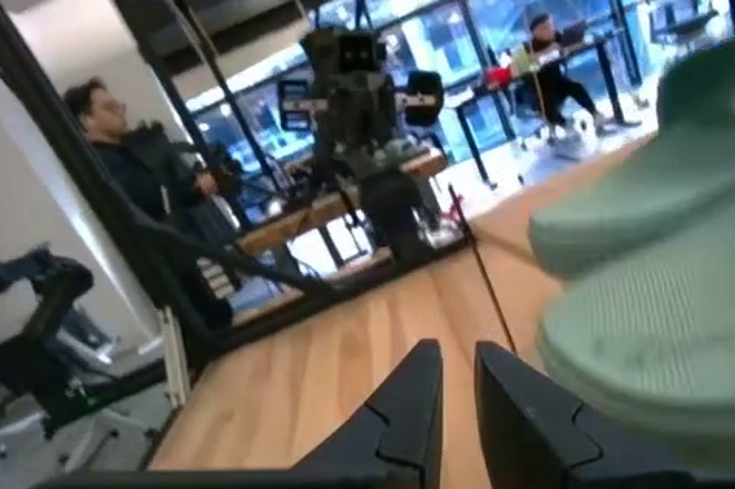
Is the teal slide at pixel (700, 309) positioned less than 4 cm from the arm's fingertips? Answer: No.
